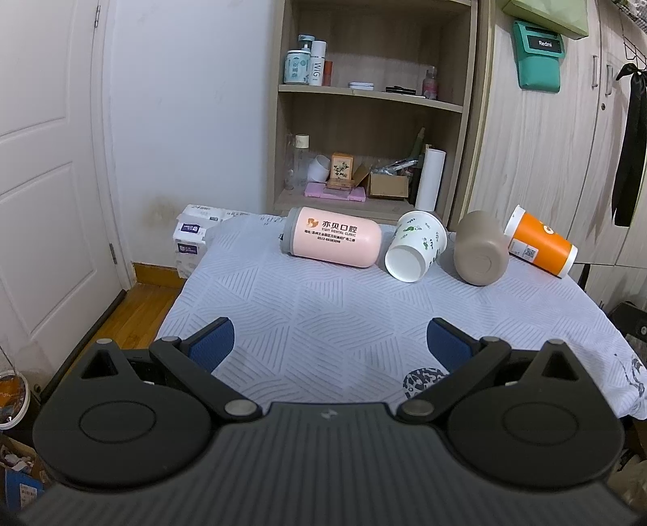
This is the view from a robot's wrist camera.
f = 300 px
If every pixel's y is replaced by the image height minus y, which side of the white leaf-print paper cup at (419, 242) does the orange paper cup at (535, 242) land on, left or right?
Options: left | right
right
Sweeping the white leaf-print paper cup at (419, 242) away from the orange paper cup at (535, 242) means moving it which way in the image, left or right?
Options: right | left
left
